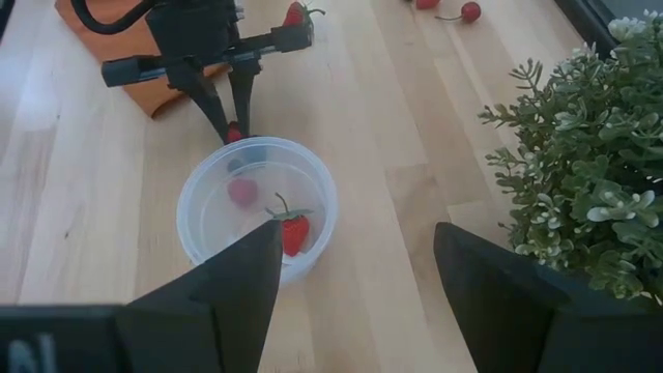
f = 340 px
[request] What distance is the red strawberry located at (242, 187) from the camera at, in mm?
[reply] 274
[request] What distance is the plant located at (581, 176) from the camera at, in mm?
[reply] 149
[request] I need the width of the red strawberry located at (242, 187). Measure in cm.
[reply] 2.5
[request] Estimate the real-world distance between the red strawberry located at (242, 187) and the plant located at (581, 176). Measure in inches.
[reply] 8.7
